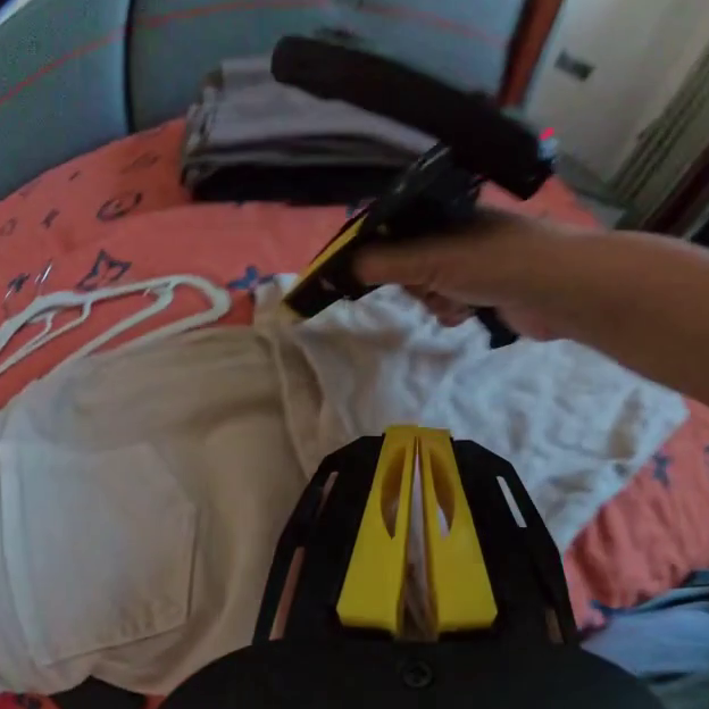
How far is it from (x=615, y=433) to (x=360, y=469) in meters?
0.20

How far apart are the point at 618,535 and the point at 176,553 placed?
311mm

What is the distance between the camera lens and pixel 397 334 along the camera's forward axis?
21.5 centimetres

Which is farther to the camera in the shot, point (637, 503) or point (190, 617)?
point (637, 503)

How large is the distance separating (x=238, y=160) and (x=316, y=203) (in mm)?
103

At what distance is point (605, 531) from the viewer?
0.17 metres

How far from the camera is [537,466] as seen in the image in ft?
0.54

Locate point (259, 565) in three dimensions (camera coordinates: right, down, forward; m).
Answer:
(-0.052, 0.101, 0.134)

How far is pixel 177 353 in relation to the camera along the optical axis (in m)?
0.20

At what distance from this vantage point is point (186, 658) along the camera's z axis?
3.84 inches

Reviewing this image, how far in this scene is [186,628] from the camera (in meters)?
0.10

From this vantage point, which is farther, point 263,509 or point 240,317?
point 240,317

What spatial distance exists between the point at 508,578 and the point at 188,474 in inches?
6.55

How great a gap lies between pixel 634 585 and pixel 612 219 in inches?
47.23

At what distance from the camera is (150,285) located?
0.27 metres

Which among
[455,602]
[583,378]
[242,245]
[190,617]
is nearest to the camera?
[455,602]

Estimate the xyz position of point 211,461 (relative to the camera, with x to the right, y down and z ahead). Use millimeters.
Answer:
(-83, 56, 167)

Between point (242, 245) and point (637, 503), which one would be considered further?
point (242, 245)

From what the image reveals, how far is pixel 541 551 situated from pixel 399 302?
0.20 meters

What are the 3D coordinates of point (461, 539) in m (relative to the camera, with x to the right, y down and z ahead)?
(0.026, 0.045, 0.066)

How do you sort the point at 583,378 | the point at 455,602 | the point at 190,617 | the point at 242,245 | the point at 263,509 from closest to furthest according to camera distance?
the point at 455,602, the point at 190,617, the point at 263,509, the point at 583,378, the point at 242,245

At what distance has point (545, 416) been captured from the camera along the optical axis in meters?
0.19

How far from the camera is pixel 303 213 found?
1.165 feet
